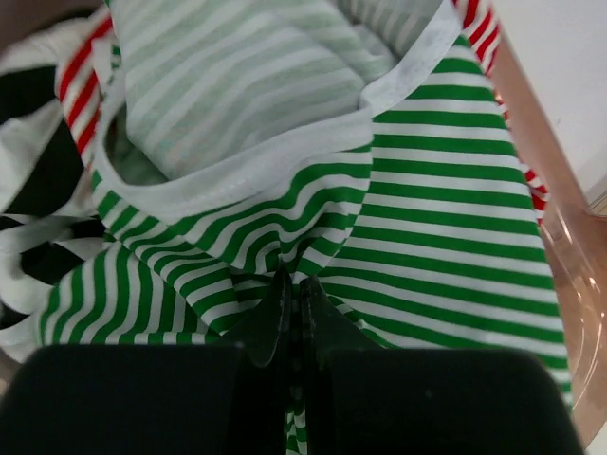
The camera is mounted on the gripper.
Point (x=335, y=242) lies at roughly 13.7 cm from the camera.
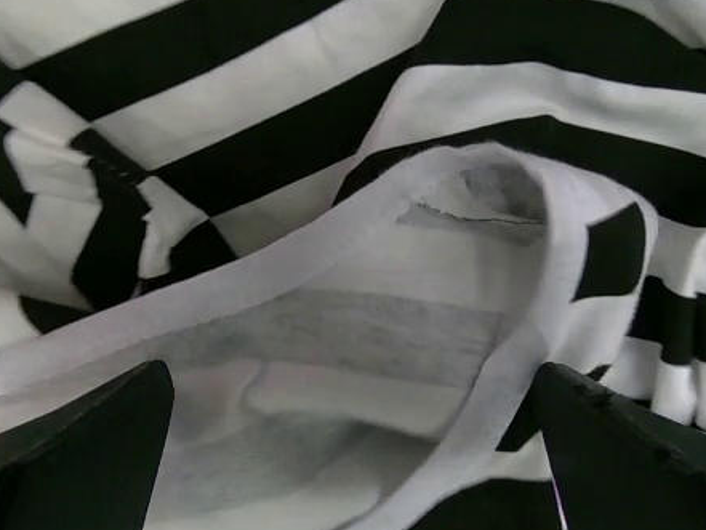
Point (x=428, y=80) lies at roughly 15.7 cm from the camera.
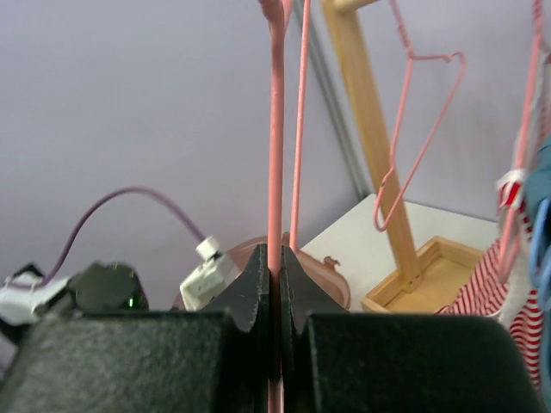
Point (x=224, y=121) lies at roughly 84.0 cm from the camera.
